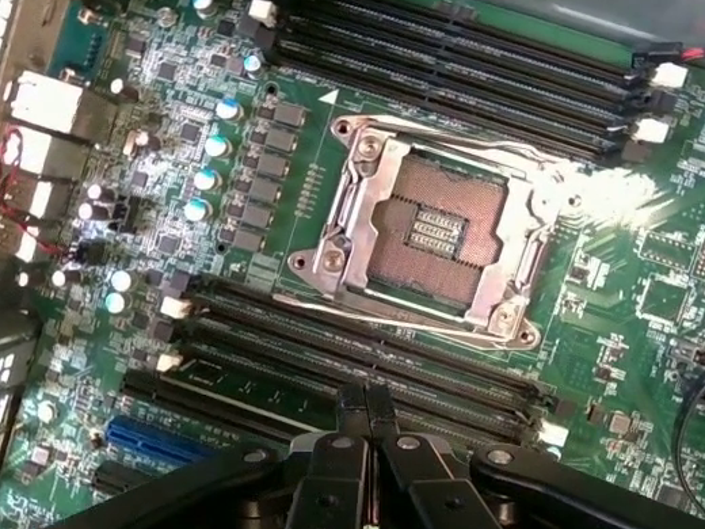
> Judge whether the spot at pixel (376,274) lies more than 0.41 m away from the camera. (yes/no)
no
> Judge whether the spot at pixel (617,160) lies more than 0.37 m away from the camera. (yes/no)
no
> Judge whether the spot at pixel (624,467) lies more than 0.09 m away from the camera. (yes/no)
yes
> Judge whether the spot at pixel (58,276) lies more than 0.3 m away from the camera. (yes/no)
no
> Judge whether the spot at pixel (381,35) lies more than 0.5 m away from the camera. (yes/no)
no
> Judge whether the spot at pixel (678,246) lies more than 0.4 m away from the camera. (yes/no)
no
